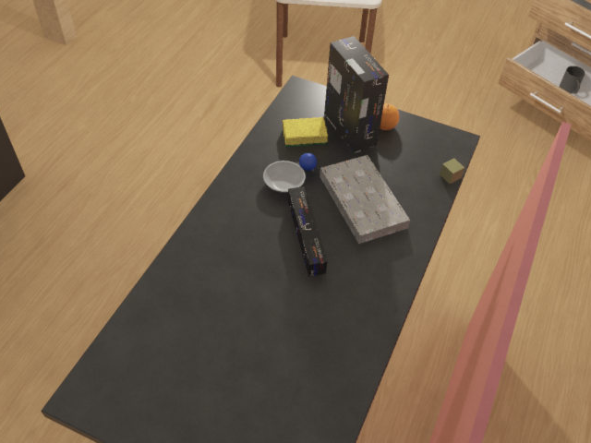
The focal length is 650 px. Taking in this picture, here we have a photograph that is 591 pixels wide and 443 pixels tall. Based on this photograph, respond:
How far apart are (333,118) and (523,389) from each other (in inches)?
43.64

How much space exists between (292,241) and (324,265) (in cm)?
11.1

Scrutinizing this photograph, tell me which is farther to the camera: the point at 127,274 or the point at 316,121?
the point at 127,274

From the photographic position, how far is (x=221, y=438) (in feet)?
3.684

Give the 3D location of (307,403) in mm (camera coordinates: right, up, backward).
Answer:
(22, -327, -1167)

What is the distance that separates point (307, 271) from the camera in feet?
4.392

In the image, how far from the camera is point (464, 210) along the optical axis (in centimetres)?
253.0

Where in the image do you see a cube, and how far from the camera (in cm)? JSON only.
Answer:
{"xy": [452, 171], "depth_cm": 149.2}

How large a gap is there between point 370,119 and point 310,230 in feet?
1.066

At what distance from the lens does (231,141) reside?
273.1cm

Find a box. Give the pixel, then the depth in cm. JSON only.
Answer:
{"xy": [364, 198], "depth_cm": 143.9}

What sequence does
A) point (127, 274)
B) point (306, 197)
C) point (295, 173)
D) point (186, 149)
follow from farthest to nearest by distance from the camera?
point (186, 149) → point (127, 274) → point (295, 173) → point (306, 197)

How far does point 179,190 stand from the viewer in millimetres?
2551

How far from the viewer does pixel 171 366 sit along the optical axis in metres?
1.205

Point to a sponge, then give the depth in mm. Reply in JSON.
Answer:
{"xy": [305, 132], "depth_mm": 1566}

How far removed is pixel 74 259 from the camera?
2330mm

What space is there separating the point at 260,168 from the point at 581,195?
1632 mm

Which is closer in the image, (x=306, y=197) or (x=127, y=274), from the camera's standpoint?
(x=306, y=197)

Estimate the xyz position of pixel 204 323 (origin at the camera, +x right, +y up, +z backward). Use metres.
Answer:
(-0.176, -0.197, -1.264)

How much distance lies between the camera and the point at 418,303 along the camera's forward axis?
88.85 inches
